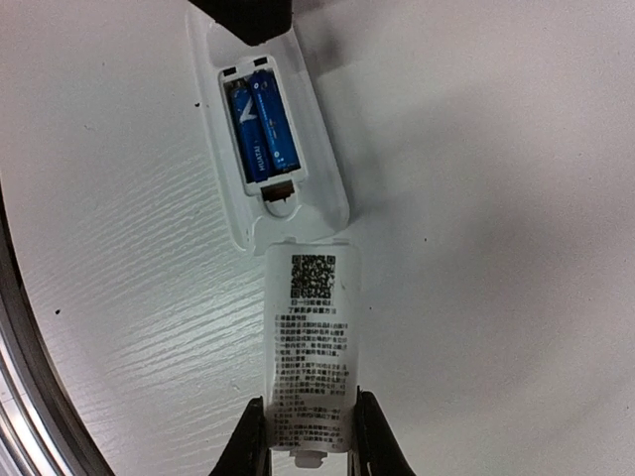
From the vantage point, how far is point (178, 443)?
14.8cm

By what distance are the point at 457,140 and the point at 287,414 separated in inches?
5.19

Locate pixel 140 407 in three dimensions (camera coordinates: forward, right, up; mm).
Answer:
(150, -90, -89)

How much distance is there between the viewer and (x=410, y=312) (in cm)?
14.2

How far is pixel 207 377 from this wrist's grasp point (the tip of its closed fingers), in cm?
7.3

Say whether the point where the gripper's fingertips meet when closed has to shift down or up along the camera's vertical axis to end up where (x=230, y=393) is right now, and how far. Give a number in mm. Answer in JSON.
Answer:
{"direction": "down", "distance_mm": 21}

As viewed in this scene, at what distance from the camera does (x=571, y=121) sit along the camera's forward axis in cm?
13.8

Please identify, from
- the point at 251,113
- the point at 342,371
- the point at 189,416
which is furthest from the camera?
the point at 189,416

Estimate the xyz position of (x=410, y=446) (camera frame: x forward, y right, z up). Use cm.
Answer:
(14.1, 4.9, -10.2)

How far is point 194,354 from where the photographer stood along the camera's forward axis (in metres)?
0.148

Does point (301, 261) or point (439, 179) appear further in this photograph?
point (439, 179)

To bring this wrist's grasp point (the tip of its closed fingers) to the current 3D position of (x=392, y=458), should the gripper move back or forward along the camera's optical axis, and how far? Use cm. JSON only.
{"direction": "back", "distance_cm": 3.3}

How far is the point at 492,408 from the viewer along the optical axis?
5.46 inches

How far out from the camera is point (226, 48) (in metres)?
0.149

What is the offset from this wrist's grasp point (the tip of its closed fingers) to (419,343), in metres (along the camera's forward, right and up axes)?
(0.048, 0.049, 0.005)

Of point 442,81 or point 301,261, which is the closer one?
point 301,261

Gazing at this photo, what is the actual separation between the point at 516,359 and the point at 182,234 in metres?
0.171

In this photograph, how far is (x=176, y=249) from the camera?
5.87 inches

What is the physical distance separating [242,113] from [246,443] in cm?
11.4

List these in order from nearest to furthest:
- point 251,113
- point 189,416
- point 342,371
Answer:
point 342,371, point 251,113, point 189,416

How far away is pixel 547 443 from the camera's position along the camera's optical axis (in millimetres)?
136

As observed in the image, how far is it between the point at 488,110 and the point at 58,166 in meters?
0.230

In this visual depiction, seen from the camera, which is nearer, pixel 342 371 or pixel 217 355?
pixel 342 371

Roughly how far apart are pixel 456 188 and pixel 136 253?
152 millimetres

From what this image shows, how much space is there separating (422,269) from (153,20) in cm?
19.5

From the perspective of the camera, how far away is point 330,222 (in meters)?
0.145

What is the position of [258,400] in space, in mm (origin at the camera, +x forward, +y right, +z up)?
(83, -14, -43)
